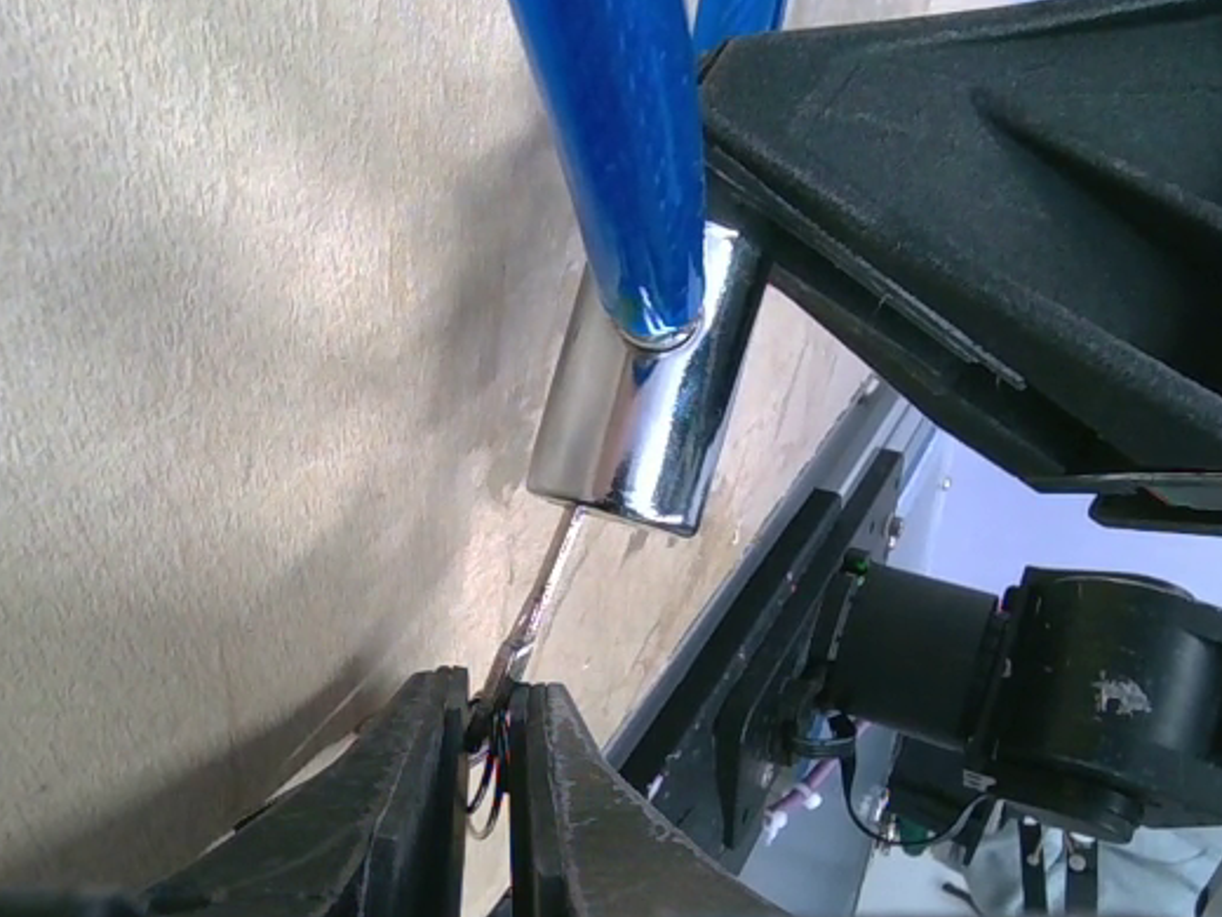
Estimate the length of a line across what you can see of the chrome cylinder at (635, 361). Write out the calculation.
Actual span ≈ 2.3 cm
Edge pixels: (564, 342), (734, 388)
Span in the image = √((734 - 564)² + (388 - 342)²) = 176 px
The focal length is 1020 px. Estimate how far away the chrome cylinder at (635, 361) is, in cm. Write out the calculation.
Distance from the camera = focal length × actual span / span in the image = 1020 × 2.3 / 176 = 13.3 cm
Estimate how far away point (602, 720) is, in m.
0.254
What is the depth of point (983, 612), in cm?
37.8
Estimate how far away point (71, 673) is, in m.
0.107
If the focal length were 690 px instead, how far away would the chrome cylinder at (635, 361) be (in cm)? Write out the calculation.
Distance from the camera = focal length × actual span / span in the image = 690 × 2.3 / 176 = 9.0 cm
